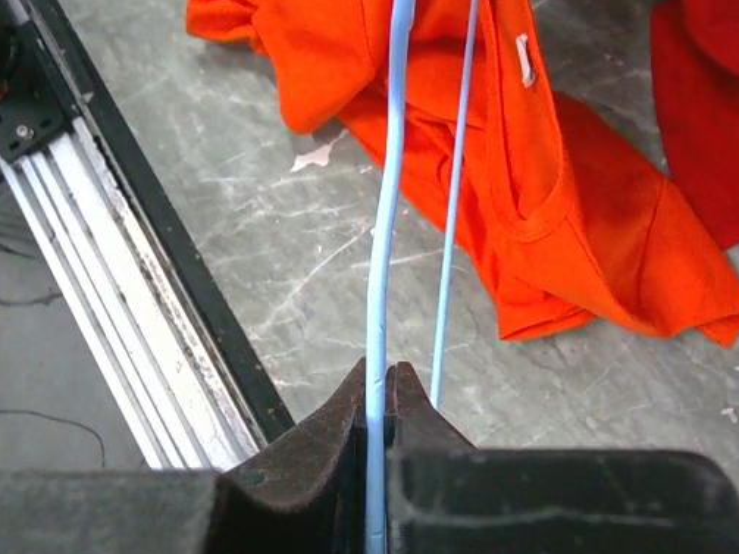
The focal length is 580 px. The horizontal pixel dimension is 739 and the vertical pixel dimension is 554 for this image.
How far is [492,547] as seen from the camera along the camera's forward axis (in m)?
0.04

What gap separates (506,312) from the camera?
1.341 feet

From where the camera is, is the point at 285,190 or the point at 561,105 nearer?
the point at 561,105

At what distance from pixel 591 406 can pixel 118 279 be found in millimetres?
402

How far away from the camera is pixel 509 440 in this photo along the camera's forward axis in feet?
1.38

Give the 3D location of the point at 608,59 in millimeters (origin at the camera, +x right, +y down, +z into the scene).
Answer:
(186, -169, 442)

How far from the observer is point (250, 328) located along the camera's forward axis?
0.48 metres

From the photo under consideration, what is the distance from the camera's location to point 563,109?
1.368ft

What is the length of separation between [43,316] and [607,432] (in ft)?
3.29

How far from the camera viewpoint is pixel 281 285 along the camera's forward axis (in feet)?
1.56

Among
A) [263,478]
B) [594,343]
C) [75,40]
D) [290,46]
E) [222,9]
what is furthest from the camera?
[75,40]

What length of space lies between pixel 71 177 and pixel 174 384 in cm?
21.1

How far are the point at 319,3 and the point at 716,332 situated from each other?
36.7cm

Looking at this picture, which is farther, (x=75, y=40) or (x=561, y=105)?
(x=75, y=40)

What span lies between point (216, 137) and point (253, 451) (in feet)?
0.87

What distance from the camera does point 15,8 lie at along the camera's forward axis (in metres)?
0.57

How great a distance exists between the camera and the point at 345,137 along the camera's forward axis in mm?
481

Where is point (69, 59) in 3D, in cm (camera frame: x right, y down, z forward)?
(-27.6, -20.0, 55.6)

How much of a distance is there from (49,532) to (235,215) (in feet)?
1.55

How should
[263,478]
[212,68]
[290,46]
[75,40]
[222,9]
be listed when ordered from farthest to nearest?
[75,40], [212,68], [222,9], [290,46], [263,478]

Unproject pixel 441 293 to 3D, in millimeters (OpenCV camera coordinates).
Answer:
(55, 12, 440)

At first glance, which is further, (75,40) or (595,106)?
(75,40)

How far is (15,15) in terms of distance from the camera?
569 millimetres
